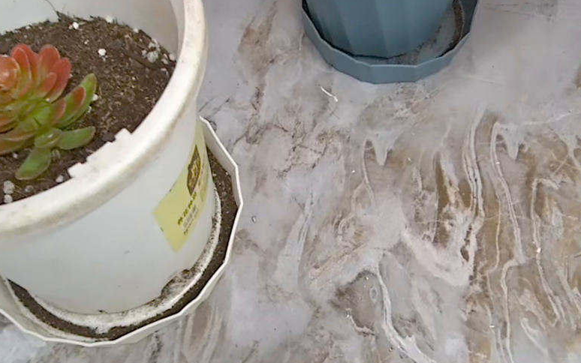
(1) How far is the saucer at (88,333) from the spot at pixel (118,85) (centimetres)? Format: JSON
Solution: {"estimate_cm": 13.4}
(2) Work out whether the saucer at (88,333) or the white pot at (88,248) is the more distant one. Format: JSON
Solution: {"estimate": "saucer"}
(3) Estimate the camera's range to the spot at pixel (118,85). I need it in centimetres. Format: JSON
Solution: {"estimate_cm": 27.2}
